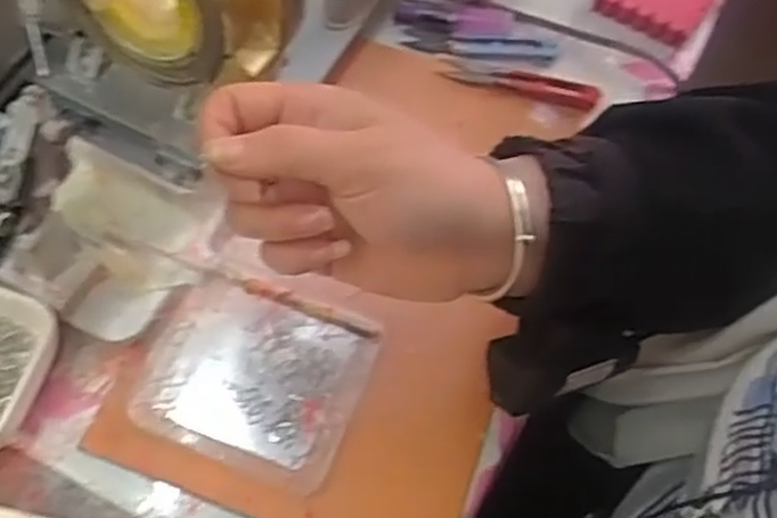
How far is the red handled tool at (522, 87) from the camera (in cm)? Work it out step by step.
Edges: (439, 63), (600, 101)
Physical size parallel to the image plane ≈ 10.6 cm
Apparent size = √((600 - 439)² + (101 - 63)²) = 165 px
Focal length ≈ 800 px
Depth = focal length · physical size / apparent size = 800 · 10.6 / 165 = 51.4 cm
